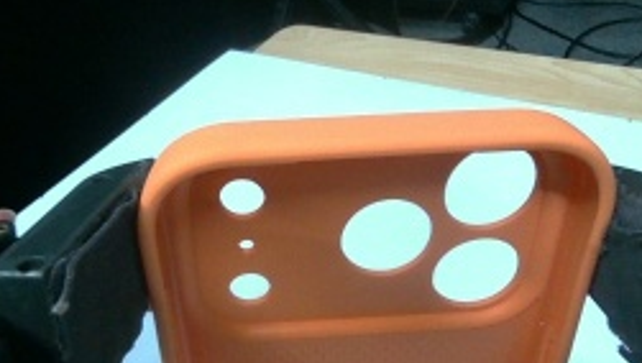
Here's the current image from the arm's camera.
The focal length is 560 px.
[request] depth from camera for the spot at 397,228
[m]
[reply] About 0.360m from the camera.
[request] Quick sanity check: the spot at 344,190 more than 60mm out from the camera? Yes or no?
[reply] yes
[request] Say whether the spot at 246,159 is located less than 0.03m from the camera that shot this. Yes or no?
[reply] no
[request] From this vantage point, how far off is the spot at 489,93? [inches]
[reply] Roughly 18.6in.
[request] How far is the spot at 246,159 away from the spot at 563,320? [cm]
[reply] Estimated: 6.0cm.
